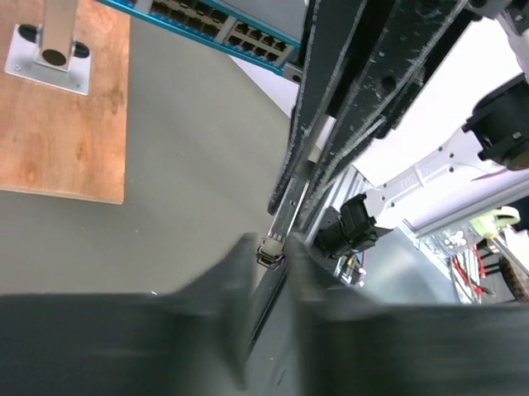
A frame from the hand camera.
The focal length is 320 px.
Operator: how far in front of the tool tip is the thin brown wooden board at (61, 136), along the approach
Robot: The thin brown wooden board at (61, 136): 260 millimeters.
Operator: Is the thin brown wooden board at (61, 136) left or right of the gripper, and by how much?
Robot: 285 millimeters to the left, more or less.
